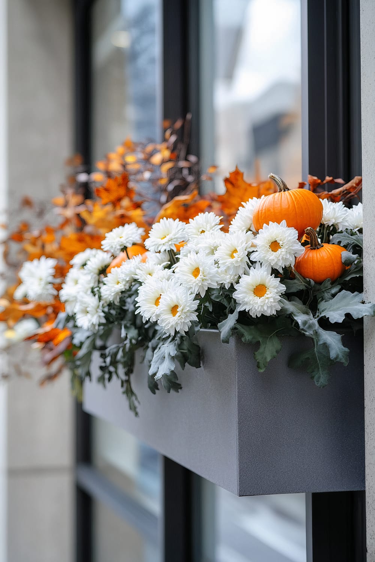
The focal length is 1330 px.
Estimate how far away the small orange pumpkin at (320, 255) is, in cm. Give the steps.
Edge pixels: (307, 228), (334, 280)
Real size ≈ 7.5 cm
Apparent size = √((334 − 307)² + (280 − 228)²) = 59 px
Depth = focal length × real size / apparent size = 1330 × 7.5 / 59 = 169.1 cm
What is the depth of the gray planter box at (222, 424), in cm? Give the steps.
Edge pixels: (84, 409), (364, 409)
Real size ≈ 34.8 cm
Apparent size = 364 − 84 = 280 px
Depth = focal length × real size / apparent size = 1330 × 34.8 / 280 = 165.3 cm
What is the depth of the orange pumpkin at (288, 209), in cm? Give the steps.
Edge pixels: (260, 200), (318, 225)
Real size ≈ 8.2 cm
Apparent size = √((318 − 260)² + (225 − 200)²) = 63 px
Depth = focal length × real size / apparent size = 1330 × 8.2 / 63 = 173.1 cm
